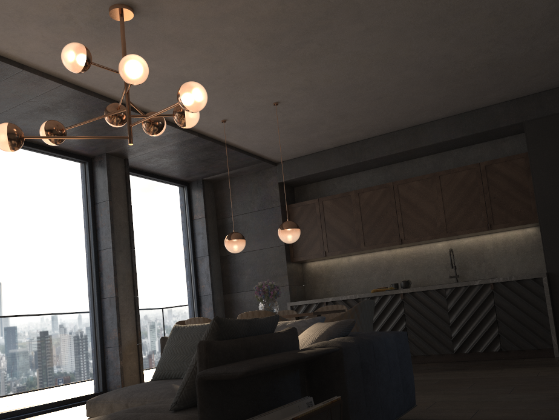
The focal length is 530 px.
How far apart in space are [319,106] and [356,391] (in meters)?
4.06

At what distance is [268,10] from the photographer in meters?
4.19

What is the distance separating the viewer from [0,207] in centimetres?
571

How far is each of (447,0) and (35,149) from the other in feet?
15.2

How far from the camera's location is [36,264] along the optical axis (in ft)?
19.4

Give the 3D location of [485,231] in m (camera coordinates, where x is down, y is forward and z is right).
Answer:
(0.28, 6.69, 2.58)

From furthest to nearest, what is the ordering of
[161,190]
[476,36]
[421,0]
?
1. [161,190]
2. [476,36]
3. [421,0]

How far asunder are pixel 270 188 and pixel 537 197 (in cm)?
367

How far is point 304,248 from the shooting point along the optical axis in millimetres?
7889

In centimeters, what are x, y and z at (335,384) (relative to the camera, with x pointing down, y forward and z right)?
(89, 266, 29)

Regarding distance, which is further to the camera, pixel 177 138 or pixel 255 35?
pixel 177 138

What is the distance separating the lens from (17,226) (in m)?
5.83

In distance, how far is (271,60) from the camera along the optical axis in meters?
4.97

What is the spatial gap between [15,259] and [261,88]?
319 cm

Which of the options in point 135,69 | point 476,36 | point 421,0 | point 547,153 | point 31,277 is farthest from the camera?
point 547,153

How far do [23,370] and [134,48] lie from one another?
11.5ft

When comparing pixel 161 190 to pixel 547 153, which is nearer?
pixel 547 153

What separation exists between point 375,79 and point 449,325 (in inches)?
121

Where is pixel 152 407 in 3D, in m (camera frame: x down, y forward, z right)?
(0.94, 2.49, -0.61)

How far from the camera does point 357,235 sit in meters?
7.48

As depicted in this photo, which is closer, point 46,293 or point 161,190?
point 46,293

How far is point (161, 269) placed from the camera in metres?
7.63

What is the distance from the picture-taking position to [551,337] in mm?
5916
